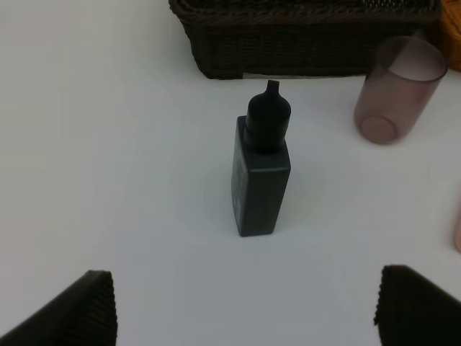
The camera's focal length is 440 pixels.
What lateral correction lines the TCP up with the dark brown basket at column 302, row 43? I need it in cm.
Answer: right 7.7 cm
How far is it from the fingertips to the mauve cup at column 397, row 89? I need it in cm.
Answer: 35.8 cm
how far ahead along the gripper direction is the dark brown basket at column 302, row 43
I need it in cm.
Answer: 41.3 cm
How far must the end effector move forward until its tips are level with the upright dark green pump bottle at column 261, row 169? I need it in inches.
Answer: 8.0 in
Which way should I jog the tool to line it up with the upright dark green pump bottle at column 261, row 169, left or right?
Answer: right
